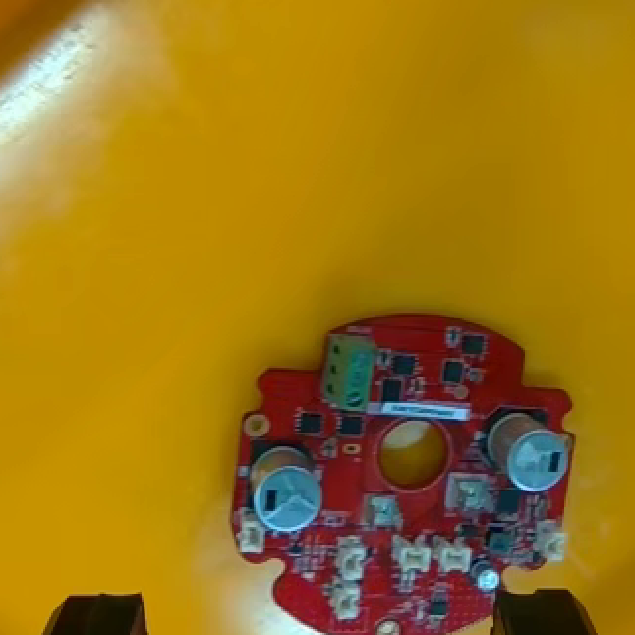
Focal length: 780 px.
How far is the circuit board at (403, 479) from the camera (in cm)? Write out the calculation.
Actual size ≈ 9.1 cm
Edges: (238, 465), (565, 494)
Apparent size = √((565 − 238)² + (494 − 465)²) = 328 px
Distance from the camera = focal length × actual size / apparent size = 780 × 9.1 / 328 = 21.6 cm
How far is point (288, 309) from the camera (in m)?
0.196
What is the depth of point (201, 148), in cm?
18.2
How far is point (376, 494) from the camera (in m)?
0.202
